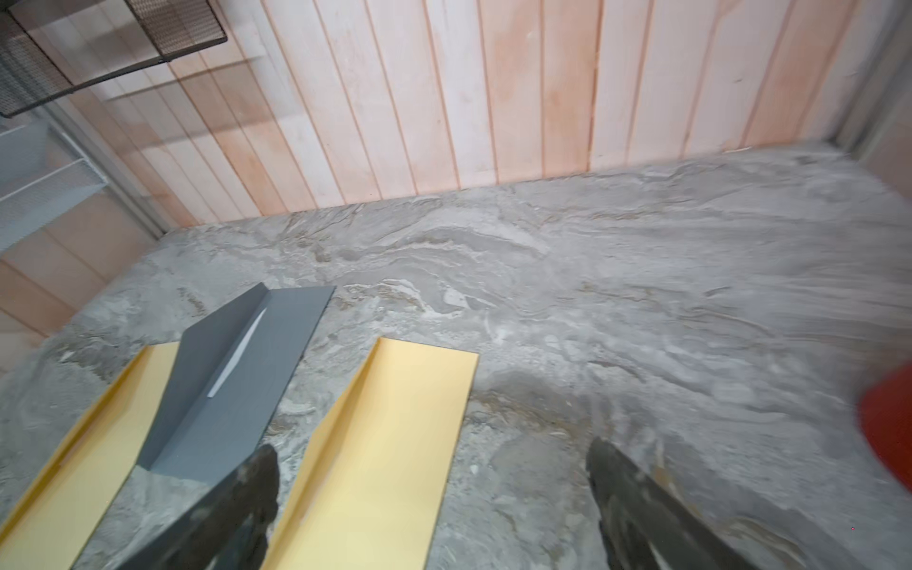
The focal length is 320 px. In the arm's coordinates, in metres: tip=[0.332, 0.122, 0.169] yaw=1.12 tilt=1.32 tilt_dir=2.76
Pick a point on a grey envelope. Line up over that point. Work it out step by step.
Grey envelope: at (236, 375)
Going straight down, the gripper lands at: (507, 569)
Gap right in the picture ≈ -0.286 m
Gap up in the picture ≈ 0.169 m
Picture right, in the arm's axes = (cos(yaw), sin(yaw)) = (cos(1.12), sin(1.12)) = (0.436, 0.900)
Picture up, in the arm's axes = (-sin(yaw), cos(yaw)) = (-0.900, 0.436)
Move = gap right × picture right + gap up × picture up = -0.286 × (0.436, 0.900) + 0.169 × (-0.900, 0.436) = (-0.277, -0.184) m
Goal = tip + move = (0.332, 0.122) + (-0.277, -0.184) = (0.055, -0.062) m
Distance to move = √((-0.277)² + (-0.184)²) = 0.333 m
Lined up to begin with (within 0.02 m)? 0.333 ≥ 0.02, so no
